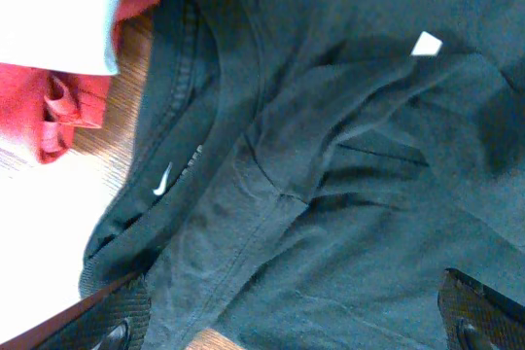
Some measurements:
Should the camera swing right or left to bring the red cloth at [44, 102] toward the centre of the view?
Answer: Left
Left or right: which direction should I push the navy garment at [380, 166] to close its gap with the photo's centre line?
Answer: Left
